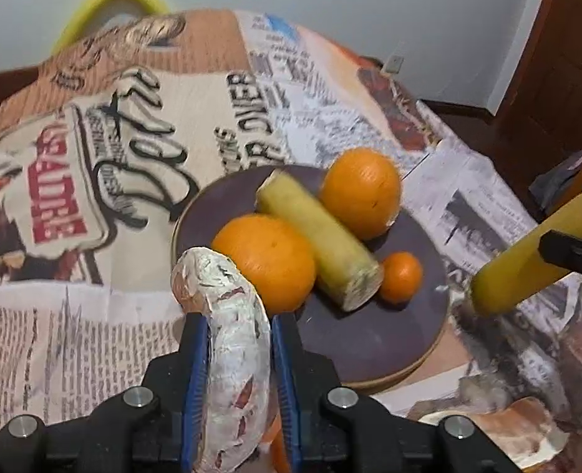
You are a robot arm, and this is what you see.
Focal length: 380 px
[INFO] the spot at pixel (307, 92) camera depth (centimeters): 50.9
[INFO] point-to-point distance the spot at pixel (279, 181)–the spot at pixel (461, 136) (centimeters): 198.0
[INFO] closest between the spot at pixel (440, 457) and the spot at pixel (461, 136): spot at pixel (440, 457)
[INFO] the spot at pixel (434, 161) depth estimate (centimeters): 43.9
